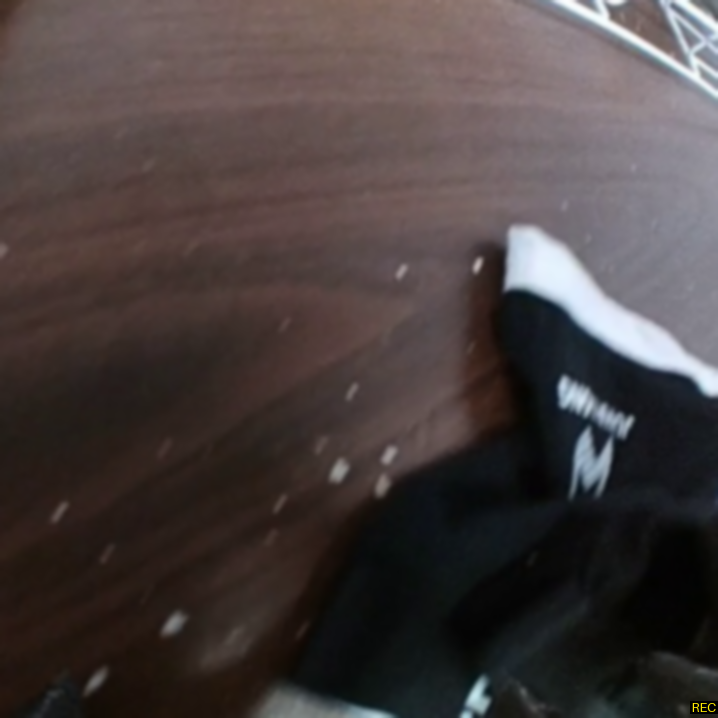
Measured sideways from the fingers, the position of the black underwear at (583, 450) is 0.08 meters to the right.
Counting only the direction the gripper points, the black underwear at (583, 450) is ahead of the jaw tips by 0.07 meters.
